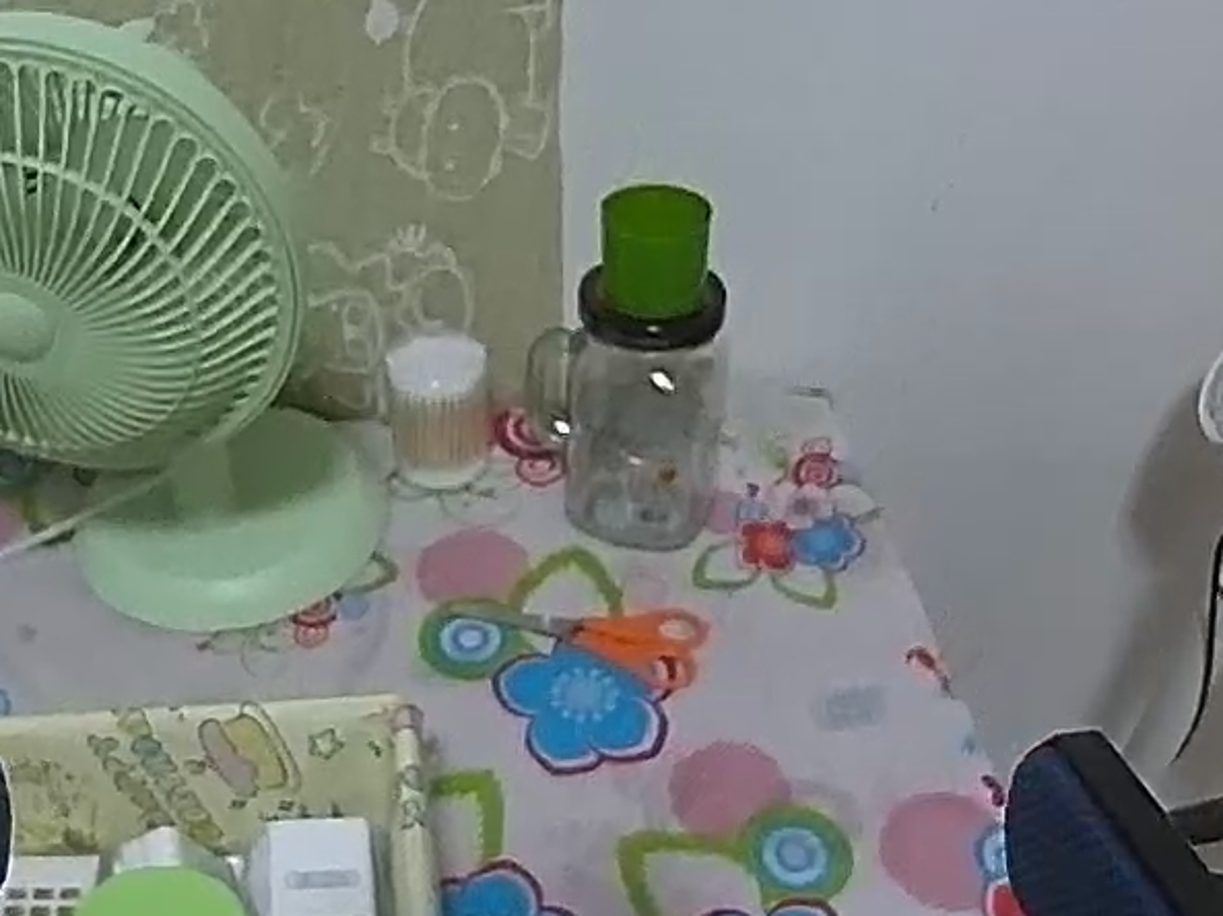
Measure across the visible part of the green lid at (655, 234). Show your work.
Actual size: about 6.5 cm
Opposite edges: (653, 323), (657, 184)
Size in pixels = sqrt((657 - 653)^2 + (323 - 184)^2) = 139 px
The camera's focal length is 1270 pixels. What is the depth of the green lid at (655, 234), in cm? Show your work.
Depth = focal length * actual size / size in pixels = 1270 * 6.5 / 139 = 59.4 cm
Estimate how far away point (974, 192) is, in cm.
73.5
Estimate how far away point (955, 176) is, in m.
0.73
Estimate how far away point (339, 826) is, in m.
0.45
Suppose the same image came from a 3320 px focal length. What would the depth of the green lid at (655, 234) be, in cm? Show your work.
Depth = focal length * actual size / size in pixels = 3320 * 6.5 / 139 = 155.3 cm
